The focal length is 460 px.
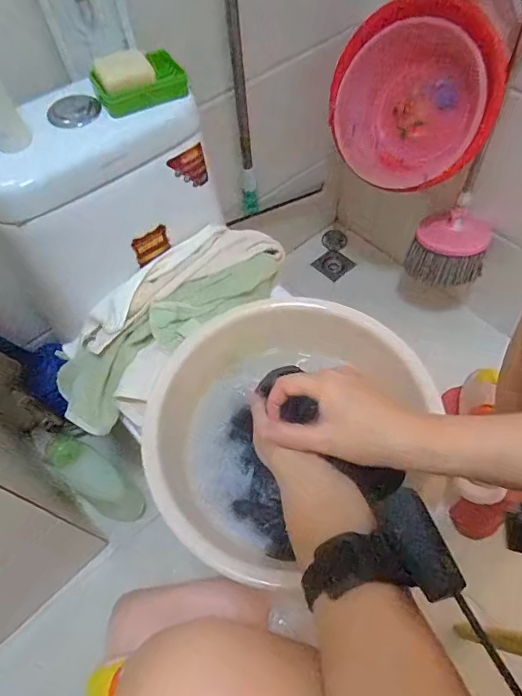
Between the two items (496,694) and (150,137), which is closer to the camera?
(150,137)

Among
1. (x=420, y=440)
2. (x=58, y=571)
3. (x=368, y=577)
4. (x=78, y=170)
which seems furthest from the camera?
(x=58, y=571)

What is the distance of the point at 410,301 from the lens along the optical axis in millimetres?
1329

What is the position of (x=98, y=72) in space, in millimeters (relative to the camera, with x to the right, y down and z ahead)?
(-210, -355, 586)

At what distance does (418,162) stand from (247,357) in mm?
709

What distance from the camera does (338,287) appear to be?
5.287 ft

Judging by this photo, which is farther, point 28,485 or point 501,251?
point 501,251

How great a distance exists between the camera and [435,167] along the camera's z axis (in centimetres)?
104.3

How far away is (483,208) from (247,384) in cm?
74.3

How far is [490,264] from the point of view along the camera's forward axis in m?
1.113

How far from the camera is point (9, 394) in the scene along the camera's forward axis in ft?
3.076

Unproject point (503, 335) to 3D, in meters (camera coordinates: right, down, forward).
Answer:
(0.682, -0.035, 1.279)

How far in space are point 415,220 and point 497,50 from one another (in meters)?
0.606

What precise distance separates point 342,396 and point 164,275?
17.74 inches

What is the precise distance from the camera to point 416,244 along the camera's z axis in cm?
106.2

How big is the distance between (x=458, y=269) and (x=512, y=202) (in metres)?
0.178

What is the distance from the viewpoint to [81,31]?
2.182 feet

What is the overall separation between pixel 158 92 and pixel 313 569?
23.93 inches

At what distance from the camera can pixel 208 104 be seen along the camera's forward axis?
0.953 m

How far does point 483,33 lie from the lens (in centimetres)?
82.3

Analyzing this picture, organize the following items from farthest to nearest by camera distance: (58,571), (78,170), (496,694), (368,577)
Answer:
(58,571), (496,694), (78,170), (368,577)

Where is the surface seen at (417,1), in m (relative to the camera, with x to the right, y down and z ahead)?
(0.278, -0.616, 0.810)

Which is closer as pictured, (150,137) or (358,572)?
(358,572)
